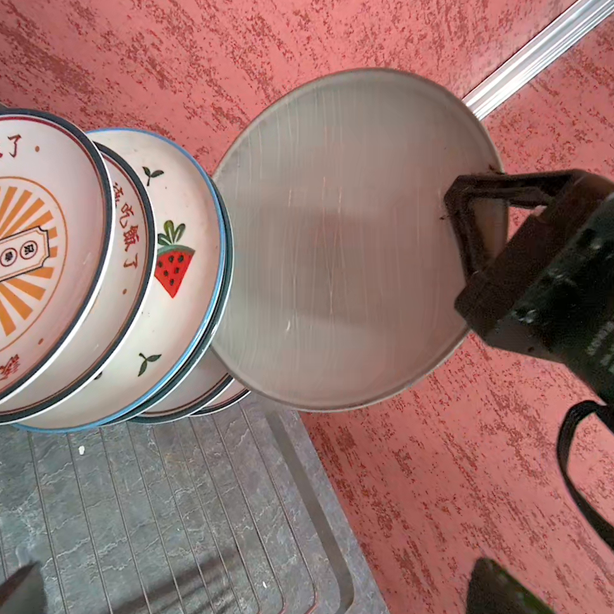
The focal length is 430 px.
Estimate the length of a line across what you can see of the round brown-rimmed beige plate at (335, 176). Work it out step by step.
Real span ≈ 19.8 cm
Edge pixels: (354, 407), (358, 70)
Apparent span = √((358 − 354)² + (407 − 70)²) = 337 px
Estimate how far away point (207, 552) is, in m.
0.404
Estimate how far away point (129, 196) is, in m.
0.266
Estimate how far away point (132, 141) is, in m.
0.309
